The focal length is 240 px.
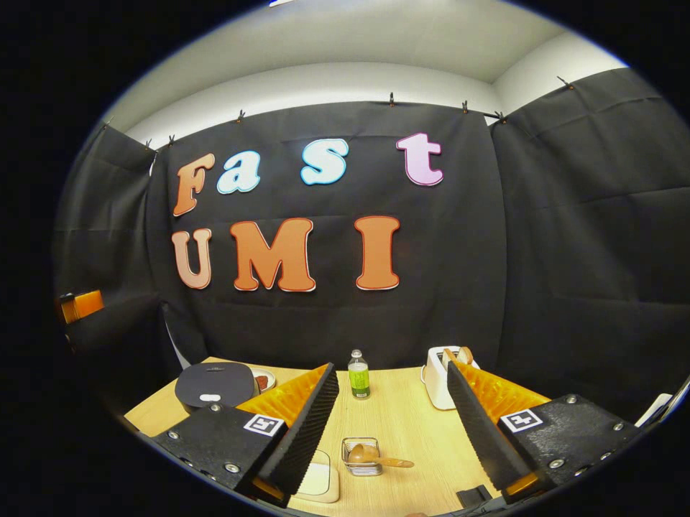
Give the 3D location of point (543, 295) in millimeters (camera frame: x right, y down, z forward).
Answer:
(705, 153, 588)

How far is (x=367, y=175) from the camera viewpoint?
2.805ft

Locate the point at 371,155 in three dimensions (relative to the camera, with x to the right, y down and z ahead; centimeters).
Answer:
(9.3, -48.3, 85.5)

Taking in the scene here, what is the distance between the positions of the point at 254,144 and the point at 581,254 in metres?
1.416

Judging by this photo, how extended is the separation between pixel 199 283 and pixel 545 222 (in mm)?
1504

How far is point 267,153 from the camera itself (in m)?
0.909

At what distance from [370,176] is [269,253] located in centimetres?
53.2

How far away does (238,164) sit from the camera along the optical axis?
0.920 m

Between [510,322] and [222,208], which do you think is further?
[222,208]

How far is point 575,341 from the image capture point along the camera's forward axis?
406 mm

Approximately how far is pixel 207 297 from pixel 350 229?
0.769 meters

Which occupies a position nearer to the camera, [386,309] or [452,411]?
[452,411]

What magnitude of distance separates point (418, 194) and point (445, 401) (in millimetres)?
828

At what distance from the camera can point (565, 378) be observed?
15.61 inches

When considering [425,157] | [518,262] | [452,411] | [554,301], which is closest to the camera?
[452,411]

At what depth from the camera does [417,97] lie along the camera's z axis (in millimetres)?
864

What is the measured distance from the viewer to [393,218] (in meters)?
0.846

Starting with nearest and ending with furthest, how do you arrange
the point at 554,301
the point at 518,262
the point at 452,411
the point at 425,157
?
the point at 452,411 → the point at 554,301 → the point at 518,262 → the point at 425,157

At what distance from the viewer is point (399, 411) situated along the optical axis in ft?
1.696

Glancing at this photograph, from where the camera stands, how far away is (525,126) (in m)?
0.592

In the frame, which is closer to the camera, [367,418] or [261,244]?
[367,418]

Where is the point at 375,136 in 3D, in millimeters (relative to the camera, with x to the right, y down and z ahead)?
(105, -601, 855)

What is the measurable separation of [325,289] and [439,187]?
0.650m
